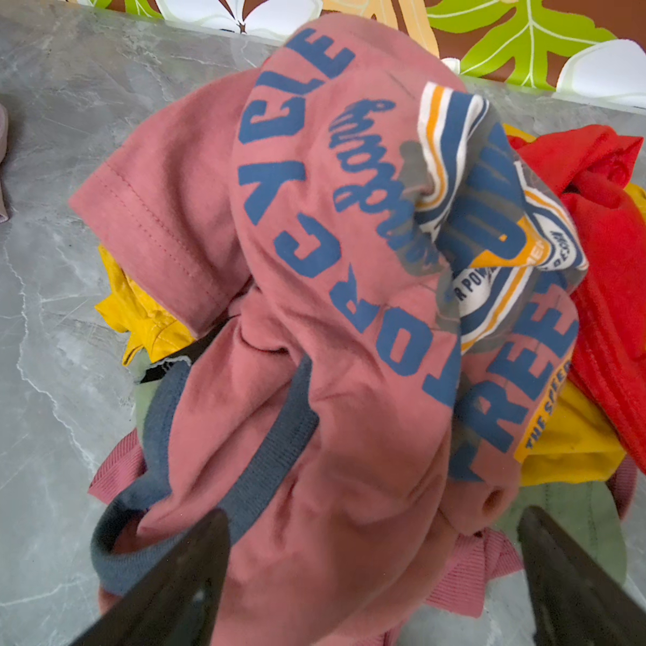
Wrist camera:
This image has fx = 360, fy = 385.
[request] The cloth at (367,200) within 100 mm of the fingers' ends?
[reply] Yes
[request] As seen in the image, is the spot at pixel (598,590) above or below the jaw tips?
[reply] Below
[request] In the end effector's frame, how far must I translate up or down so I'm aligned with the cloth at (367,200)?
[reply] Up 70 mm
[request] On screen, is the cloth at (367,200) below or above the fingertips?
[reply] Above
